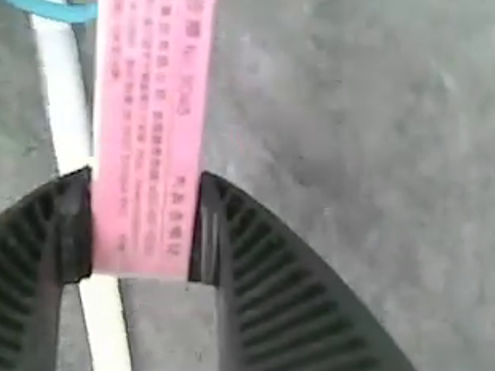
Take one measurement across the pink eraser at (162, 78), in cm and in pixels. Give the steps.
Physical span ≈ 1.7 cm
Edges: (96, 75), (206, 81)
Span in the image = √((206 − 96)² + (81 − 75)²) = 110 px
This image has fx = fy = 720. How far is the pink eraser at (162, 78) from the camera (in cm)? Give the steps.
Distance from the camera = focal length × physical span ÷ span in the image = 720 × 1.7 ÷ 110 = 11.1 cm
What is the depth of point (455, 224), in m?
0.260
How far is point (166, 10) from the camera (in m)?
0.110
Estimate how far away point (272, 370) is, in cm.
8.7
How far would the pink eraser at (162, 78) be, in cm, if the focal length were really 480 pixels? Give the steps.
Distance from the camera = focal length × physical span ÷ span in the image = 480 × 1.7 ÷ 110 = 7.4 cm
